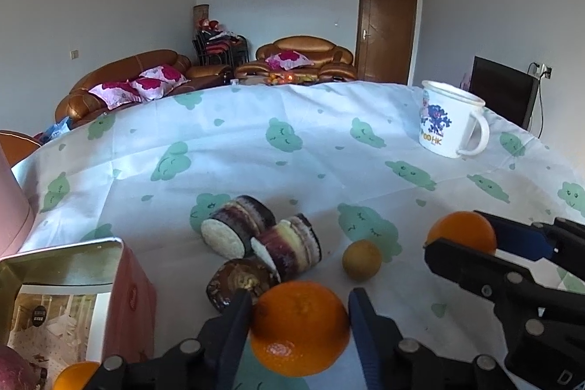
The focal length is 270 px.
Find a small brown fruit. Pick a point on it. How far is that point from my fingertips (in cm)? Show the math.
Where the fingertips would meet: at (299, 297), depth ~ 13.1 cm
Small brown fruit: at (362, 260), depth ~ 16.6 cm
Forward = object depth - fingertip depth = 16.6 - 13.1 = 3.5 cm
Right of the fingertips ~ 4.0 cm
Down from the fingertips ~ -1.4 cm
Distance = sqrt(forward**2 + right**2 + down**2) = sqrt(3.5**2 + 4.0**2 + (-1.4)**2) = 5.5 cm
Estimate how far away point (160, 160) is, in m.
0.289
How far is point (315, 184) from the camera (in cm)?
26.2
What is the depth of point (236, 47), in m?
3.238
